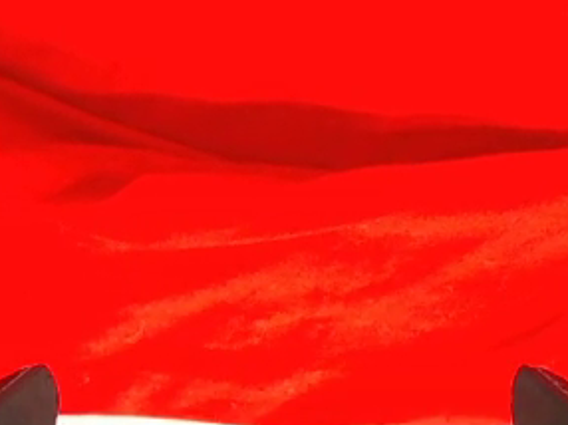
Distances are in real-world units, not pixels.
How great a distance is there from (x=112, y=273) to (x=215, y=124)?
60 millimetres

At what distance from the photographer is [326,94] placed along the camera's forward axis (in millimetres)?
186

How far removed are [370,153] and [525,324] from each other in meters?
0.088

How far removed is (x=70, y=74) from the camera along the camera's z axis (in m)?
0.180

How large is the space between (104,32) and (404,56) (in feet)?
0.216

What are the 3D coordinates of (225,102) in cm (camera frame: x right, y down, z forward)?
(-1.5, -2.5, 18.7)

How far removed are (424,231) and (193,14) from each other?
3.34 inches

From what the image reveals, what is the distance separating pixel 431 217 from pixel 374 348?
6.1 cm

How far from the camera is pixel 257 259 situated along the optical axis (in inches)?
8.74

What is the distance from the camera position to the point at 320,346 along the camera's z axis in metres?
0.251

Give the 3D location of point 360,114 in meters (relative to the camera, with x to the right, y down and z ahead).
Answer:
(0.017, -0.023, 0.190)

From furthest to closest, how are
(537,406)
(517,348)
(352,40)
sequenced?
1. (517,348)
2. (352,40)
3. (537,406)

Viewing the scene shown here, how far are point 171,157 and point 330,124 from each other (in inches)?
1.56

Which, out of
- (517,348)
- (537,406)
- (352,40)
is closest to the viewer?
(537,406)

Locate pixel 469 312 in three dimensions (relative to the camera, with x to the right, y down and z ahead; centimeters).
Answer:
(5.6, 3.1, 23.9)

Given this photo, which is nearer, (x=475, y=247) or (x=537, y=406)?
(x=537, y=406)

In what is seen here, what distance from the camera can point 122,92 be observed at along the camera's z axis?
18.3 cm

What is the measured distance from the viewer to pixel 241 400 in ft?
0.882

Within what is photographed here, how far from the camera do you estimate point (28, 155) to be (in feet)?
0.626

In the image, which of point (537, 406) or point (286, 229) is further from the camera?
point (286, 229)

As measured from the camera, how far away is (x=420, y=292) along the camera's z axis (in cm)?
23.2

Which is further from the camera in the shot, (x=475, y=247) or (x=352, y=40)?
(x=475, y=247)

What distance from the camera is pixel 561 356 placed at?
0.837 ft
